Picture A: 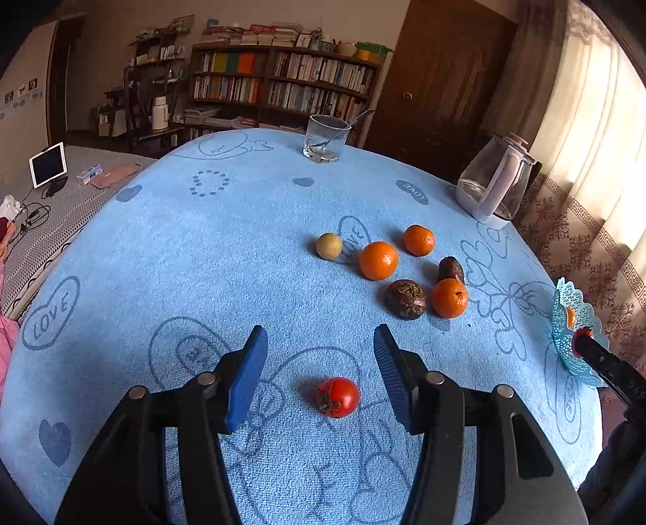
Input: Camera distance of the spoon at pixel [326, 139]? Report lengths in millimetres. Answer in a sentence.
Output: Seen from the camera, the spoon at pixel [326, 139] lies at a depth of 391mm.
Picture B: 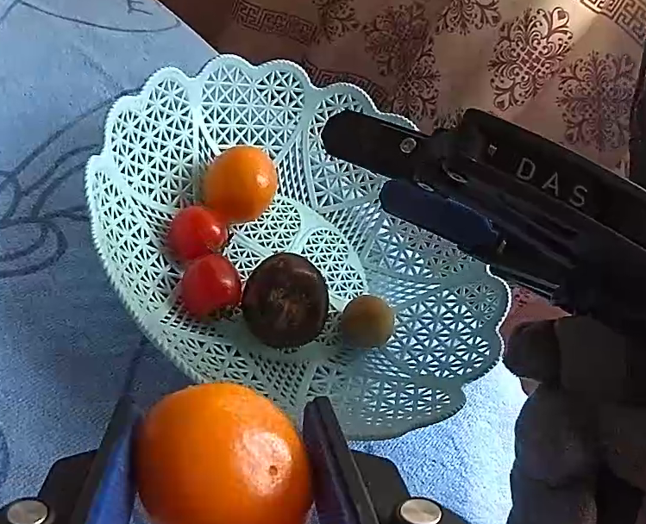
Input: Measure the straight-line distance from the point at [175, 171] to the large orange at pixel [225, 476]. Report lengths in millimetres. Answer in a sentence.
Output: The 3D distance between the point at [175, 171] and the large orange at pixel [225, 476] comes to 206mm.
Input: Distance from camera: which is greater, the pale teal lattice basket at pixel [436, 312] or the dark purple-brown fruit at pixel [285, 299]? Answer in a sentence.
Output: In terms of distance to the camera, between the pale teal lattice basket at pixel [436, 312] and the dark purple-brown fruit at pixel [285, 299] the larger belongs to the pale teal lattice basket.
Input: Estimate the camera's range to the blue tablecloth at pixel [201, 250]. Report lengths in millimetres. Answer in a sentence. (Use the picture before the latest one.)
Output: By my estimate, the blue tablecloth at pixel [201, 250] is 205mm from the camera.
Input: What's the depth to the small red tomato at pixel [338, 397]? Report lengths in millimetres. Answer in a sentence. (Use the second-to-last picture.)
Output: The small red tomato at pixel [338, 397] appears at a camera distance of 129mm.
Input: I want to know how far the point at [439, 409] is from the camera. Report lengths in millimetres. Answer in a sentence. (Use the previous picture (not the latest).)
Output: Looking through the camera, the point at [439, 409] is about 58mm away.
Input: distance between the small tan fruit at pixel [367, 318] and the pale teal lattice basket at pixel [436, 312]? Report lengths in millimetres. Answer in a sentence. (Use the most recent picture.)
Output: In the real scene, the small tan fruit at pixel [367, 318] and the pale teal lattice basket at pixel [436, 312] are separated by 48mm, point to point.
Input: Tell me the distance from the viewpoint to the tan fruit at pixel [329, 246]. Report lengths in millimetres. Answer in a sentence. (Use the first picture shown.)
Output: The camera sees the tan fruit at pixel [329, 246] at a depth of 232mm.
